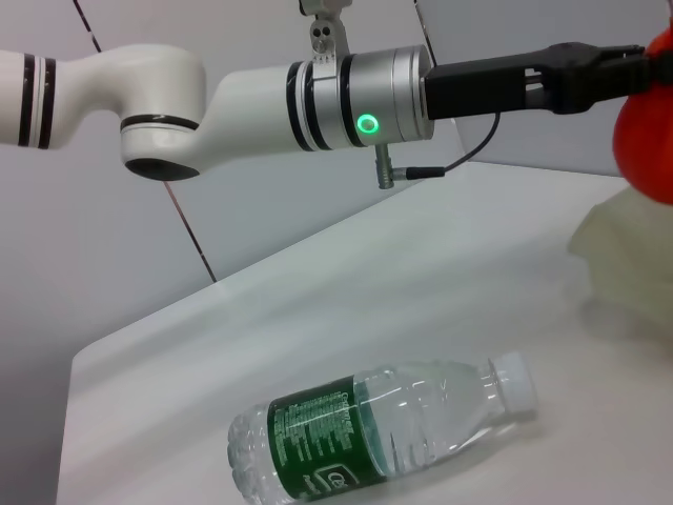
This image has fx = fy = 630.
Prompt: Depth of point (239, 277) minus depth of point (231, 458)? A rough figure will do. Say it as you would aloud.
Response: Eighteen inches.

Prompt: Depth of point (109, 16) minus depth of point (412, 274)? A rough figure will do. Say it as you would aloud.
Response: Five inches.

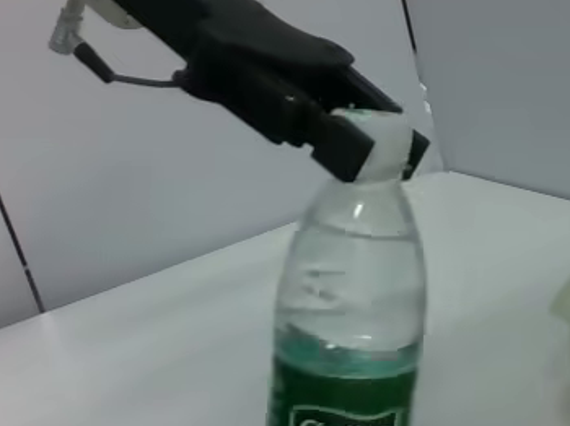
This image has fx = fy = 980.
Prompt: Depth of point (103, 26) minus depth of point (341, 244)? A rough figure will do. Say it as you would aloud.
Response: Nineteen inches.

